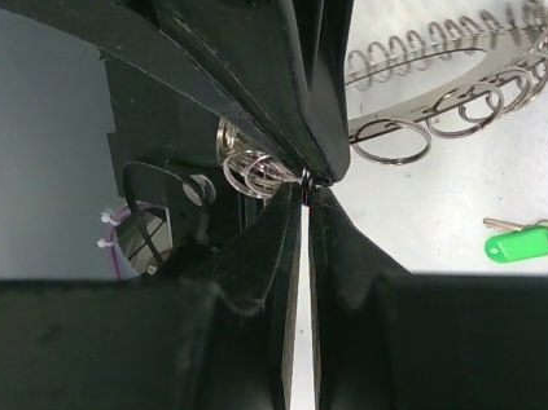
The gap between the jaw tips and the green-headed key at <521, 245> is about 25.0 cm.
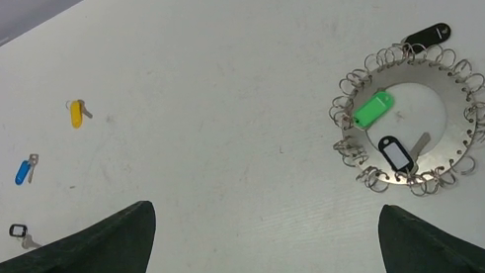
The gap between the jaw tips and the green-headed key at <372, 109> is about 31.6 cm.
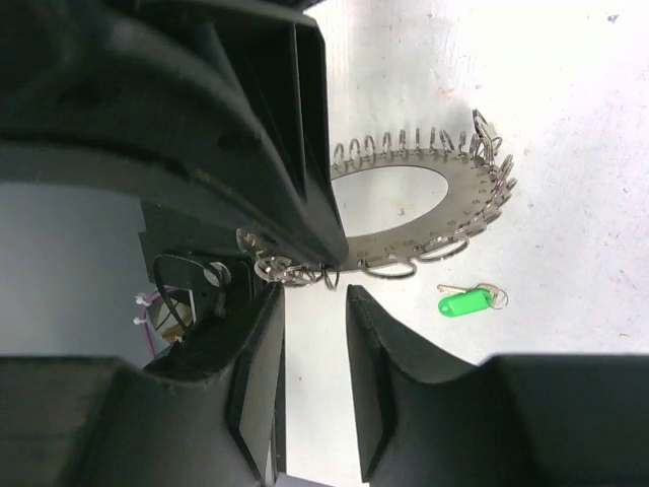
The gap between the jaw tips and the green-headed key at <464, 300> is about 25.4 cm.
